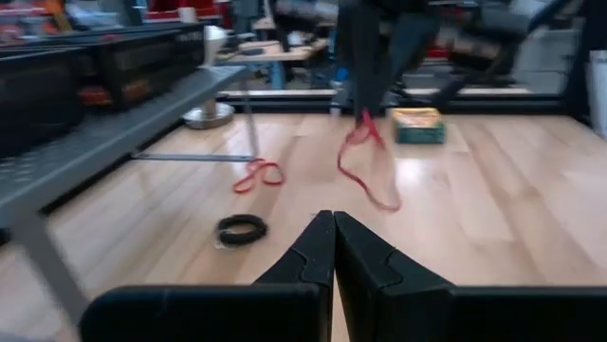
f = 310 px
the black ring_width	2 in
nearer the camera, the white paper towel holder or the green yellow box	the green yellow box
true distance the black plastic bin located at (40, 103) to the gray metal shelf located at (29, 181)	3 in
